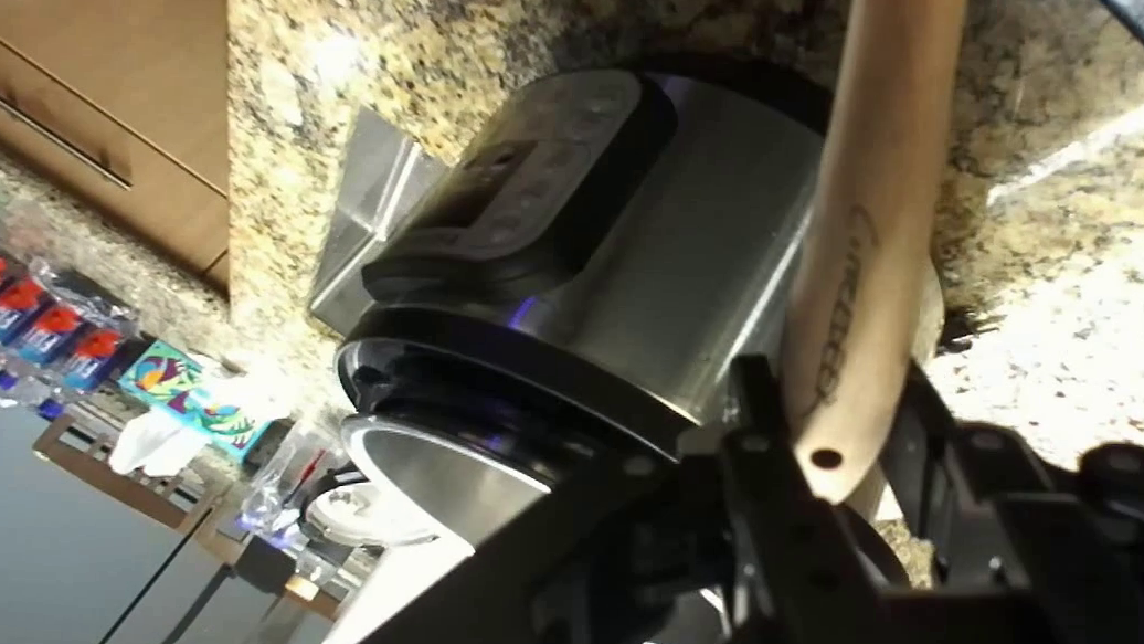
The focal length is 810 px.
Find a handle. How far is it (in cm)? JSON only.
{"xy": [858, 285], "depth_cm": 14.5}
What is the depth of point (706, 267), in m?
0.28
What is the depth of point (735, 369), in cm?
16.1
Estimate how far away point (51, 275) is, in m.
1.25
